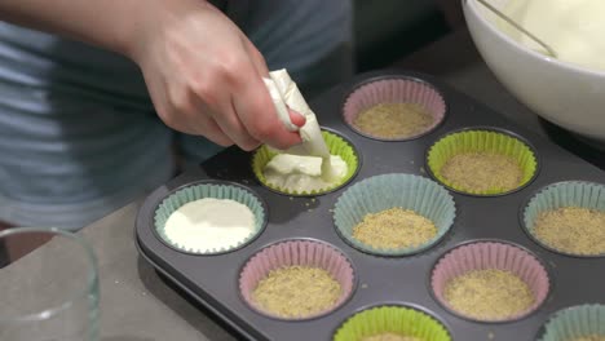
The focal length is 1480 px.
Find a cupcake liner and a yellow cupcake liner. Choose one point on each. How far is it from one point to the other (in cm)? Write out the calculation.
Cupcake liner: pixel (393, 198), depth ≈ 92.6 cm
Yellow cupcake liner: pixel (481, 146), depth ≈ 95.7 cm
Difference in the image plane ≈ 6.7 cm
Depth difference = 95.7 − 92.6 = 3.1 cm
Distance = √(difference in the image plane² + depth difference²) = √(6.7² + 3.1²) = 7.4 cm
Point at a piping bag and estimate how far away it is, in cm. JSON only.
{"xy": [310, 127], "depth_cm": 90.3}
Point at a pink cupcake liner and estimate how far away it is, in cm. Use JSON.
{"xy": [491, 261], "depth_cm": 87.7}
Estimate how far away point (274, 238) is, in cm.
88.6
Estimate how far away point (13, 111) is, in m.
1.013
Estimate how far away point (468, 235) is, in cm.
88.1
